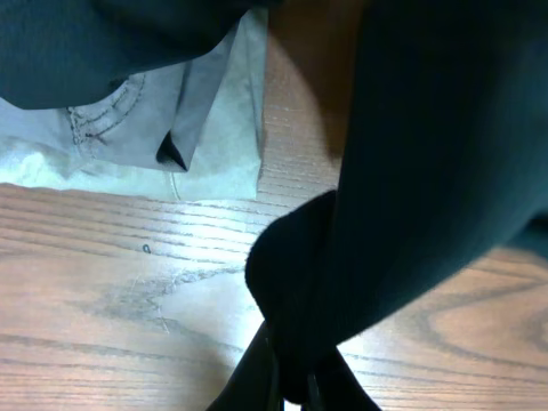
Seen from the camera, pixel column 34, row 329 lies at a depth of 26.0 cm.
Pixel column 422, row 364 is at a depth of 28.3 cm.
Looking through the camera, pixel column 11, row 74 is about 13.6 cm away.
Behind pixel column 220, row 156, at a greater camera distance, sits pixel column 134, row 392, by 7.6 cm.
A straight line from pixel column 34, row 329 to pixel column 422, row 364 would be 28.4 cm long.
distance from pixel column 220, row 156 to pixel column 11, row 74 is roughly 9.5 cm
